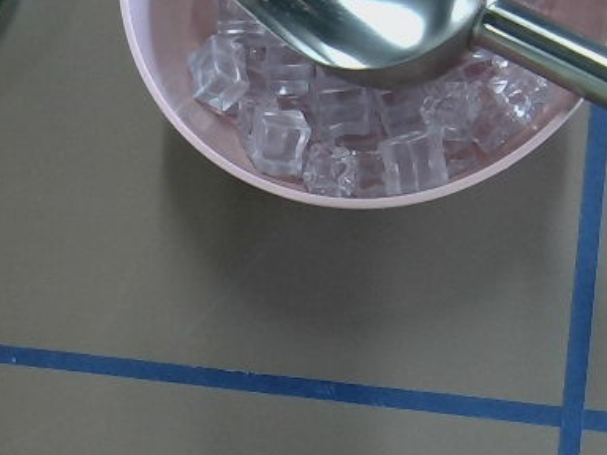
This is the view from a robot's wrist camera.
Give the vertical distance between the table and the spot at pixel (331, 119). Measured up from the table, the spot at pixel (331, 119) is at 1.9 inches.
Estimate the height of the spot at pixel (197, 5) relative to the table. Relative to the table, the height of the spot at pixel (197, 5) is 1.8 inches.
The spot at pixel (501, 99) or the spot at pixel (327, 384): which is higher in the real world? Of the spot at pixel (501, 99) and the spot at pixel (327, 384), the spot at pixel (501, 99) is higher.
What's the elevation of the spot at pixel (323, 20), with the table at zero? Measured up from the table, the spot at pixel (323, 20) is at 3.6 inches.
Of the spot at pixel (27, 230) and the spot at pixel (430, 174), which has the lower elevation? The one that's lower is the spot at pixel (27, 230).
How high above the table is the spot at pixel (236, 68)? The spot at pixel (236, 68) is 2.0 inches above the table.
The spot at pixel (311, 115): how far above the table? Measured up from the table, the spot at pixel (311, 115) is at 1.9 inches.
